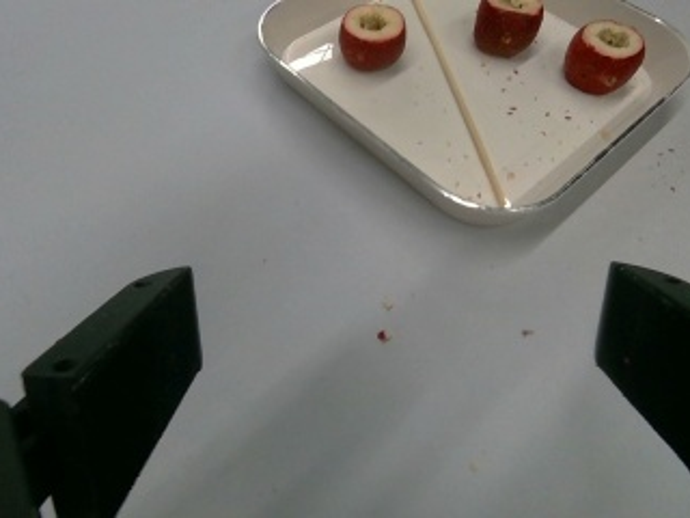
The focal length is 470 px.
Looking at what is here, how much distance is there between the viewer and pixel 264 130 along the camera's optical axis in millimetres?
195

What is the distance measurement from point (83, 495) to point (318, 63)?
19.5cm

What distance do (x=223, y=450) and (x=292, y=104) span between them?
0.141 m

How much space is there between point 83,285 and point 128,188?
1.66 inches

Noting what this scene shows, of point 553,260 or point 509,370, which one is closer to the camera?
point 509,370

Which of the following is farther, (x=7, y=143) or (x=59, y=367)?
(x=7, y=143)

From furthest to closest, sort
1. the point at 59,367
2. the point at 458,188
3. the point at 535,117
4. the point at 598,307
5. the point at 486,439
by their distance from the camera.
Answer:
1. the point at 535,117
2. the point at 458,188
3. the point at 598,307
4. the point at 486,439
5. the point at 59,367

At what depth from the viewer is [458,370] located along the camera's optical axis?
0.145 metres

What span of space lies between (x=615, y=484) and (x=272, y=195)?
0.471 feet

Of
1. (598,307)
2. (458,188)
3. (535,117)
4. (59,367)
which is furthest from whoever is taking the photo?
(535,117)

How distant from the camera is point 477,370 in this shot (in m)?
0.145

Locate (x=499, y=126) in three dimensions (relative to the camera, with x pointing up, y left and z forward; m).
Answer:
(0.056, -0.064, 0.195)

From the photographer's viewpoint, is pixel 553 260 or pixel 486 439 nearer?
pixel 486 439

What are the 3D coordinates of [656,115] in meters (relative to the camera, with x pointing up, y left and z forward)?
(0.064, -0.139, 0.205)

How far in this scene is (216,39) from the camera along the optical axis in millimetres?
225

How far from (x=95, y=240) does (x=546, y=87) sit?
0.197m

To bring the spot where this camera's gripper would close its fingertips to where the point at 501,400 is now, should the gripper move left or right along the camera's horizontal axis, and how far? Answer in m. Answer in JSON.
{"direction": "right", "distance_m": 0.036}

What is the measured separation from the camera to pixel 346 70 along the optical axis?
211 mm

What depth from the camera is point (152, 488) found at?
12.6 cm

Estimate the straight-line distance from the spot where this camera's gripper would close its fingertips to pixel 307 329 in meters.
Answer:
0.046

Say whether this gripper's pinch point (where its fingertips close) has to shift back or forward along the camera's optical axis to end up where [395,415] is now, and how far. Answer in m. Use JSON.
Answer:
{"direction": "forward", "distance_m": 0.024}

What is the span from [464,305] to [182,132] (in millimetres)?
132

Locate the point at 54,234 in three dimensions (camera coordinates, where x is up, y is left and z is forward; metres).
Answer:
(0.009, 0.104, 0.167)

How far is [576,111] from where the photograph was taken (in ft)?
0.658

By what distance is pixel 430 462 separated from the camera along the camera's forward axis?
0.131m

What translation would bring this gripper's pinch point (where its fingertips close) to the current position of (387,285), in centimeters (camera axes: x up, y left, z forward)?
(-0.2, -0.4, 4.6)

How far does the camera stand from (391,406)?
0.455 feet
